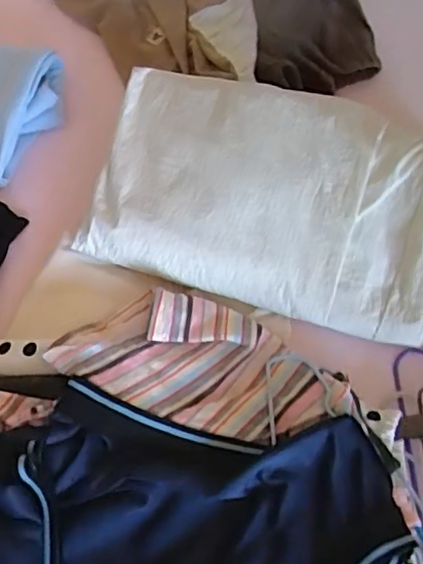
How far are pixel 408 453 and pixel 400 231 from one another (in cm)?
18.3

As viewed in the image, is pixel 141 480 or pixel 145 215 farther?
pixel 145 215

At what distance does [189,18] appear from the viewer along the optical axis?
2.100 feet

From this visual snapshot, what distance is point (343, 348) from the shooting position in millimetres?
496

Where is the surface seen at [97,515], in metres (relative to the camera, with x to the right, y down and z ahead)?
(-0.083, 0.169, 0.425)

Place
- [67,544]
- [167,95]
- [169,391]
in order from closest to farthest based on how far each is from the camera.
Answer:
[67,544]
[169,391]
[167,95]

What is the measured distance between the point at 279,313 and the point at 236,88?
216mm

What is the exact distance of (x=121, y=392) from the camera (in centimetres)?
44.9

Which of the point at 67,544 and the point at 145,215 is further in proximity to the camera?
the point at 145,215

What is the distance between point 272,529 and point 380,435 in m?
0.111

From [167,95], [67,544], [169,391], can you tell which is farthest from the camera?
[167,95]

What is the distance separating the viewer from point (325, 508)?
42.4 cm

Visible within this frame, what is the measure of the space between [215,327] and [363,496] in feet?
0.566

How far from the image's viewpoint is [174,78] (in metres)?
0.544

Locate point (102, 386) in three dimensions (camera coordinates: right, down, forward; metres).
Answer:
(-0.085, 0.081, 0.450)

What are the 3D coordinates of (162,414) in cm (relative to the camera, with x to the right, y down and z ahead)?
(-3.9, 10.4, 45.6)

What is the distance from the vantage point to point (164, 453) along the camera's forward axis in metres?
0.444

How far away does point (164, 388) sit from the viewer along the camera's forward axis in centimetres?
46.8

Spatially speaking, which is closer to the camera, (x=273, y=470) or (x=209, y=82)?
(x=273, y=470)

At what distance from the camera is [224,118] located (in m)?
0.516

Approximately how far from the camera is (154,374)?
18.50 inches

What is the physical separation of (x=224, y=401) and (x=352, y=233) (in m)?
0.178

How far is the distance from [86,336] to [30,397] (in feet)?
0.213
